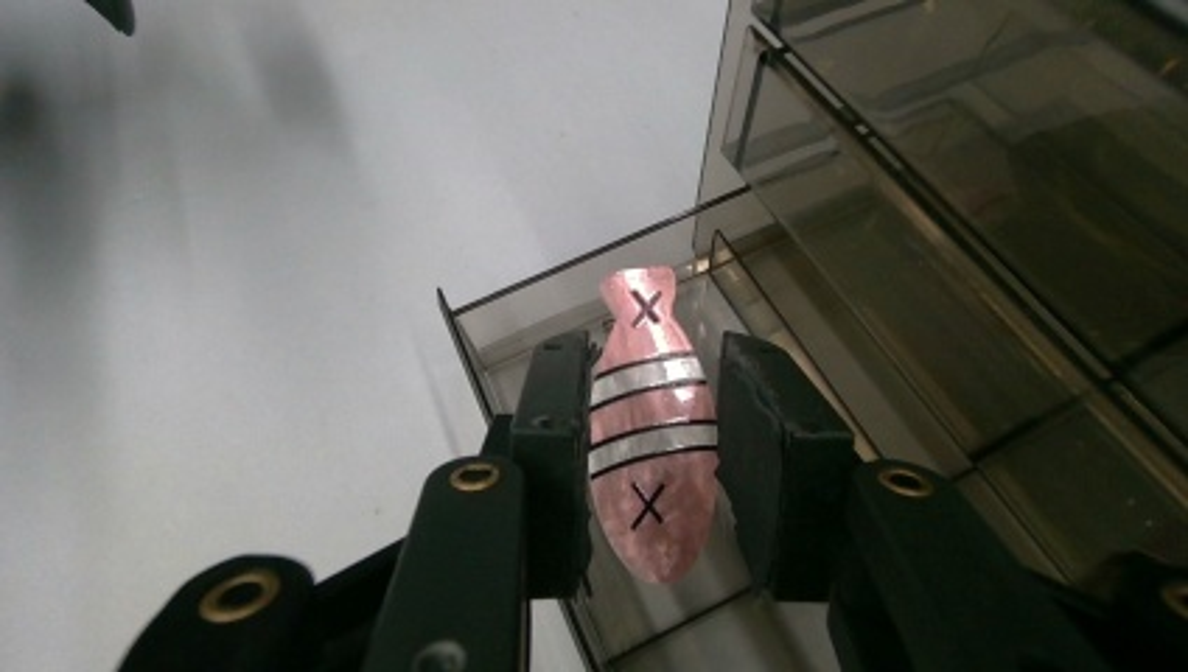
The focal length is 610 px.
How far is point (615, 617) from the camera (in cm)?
12.5
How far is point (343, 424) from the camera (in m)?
0.151
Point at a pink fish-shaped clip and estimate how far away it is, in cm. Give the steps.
Position in the image: (645, 421)
Edges: (652, 267), (652, 581)
Span in pixels = 581 − 267 = 314 px
True span ≈ 4.8 cm
Distance from the camera = focal length × true span / span in pixels = 610 × 4.8 / 314 = 9.3 cm
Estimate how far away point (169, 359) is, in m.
0.163
